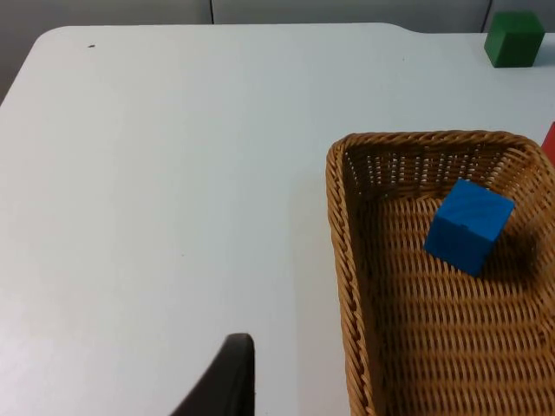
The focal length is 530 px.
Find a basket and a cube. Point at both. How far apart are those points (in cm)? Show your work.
Basket: at (342, 251), depth ≈ 41.5 cm
Cube: at (468, 224), depth ≈ 43.0 cm
Gap across the image ≈ 10.5 cm
Depth gap = 43.0 − 41.5 = 1.5 cm
Total distance = √(gap across the image² + depth gap²) = √(10.5² + 1.5²) = 10.6 cm
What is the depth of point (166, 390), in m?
0.410
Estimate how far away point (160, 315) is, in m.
0.453
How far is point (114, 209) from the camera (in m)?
0.534
